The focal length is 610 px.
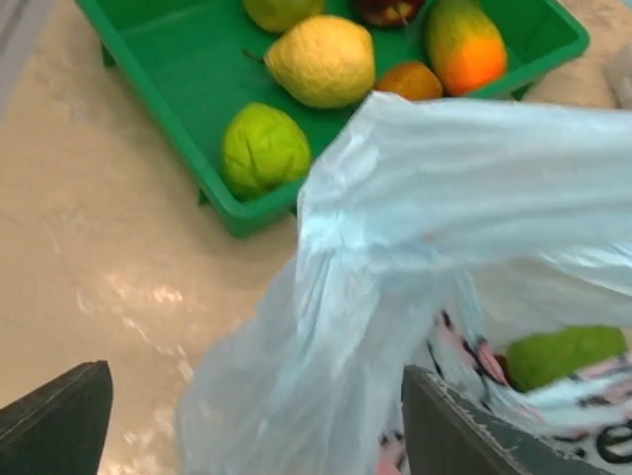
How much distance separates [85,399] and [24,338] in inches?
12.13

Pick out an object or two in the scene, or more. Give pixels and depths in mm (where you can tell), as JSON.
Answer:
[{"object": "green tray", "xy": [173, 47], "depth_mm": 524}, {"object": "green fruit", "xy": [565, 354]}, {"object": "yellow lemon", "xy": [321, 61], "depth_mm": 469}, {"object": "wrinkled light-green fruit", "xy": [263, 148], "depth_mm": 420}, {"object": "small brown-orange fruit", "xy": [408, 81]}, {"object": "orange-and-green mango", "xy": [463, 41], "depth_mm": 524}]

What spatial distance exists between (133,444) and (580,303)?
278 millimetres

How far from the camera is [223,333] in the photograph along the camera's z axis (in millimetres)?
419

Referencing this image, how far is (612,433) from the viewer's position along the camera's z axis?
0.243 meters

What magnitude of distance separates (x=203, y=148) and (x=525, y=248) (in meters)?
0.329

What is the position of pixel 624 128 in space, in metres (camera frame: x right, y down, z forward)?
(0.098, -0.034, 0.199)

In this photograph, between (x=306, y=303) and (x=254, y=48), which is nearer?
(x=306, y=303)

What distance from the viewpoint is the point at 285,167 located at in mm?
425

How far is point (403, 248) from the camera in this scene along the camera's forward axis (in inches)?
7.67

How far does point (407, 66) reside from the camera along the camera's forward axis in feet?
1.676

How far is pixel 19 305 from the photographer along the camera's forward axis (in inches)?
15.78

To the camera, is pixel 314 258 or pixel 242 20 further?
pixel 242 20

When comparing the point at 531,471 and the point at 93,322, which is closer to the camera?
the point at 531,471

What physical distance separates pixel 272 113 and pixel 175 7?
0.176 metres

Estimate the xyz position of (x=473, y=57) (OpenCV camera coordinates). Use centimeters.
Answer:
(13.0, -14.9, 52.0)

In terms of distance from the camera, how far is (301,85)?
483 millimetres

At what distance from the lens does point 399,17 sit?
55.9 centimetres
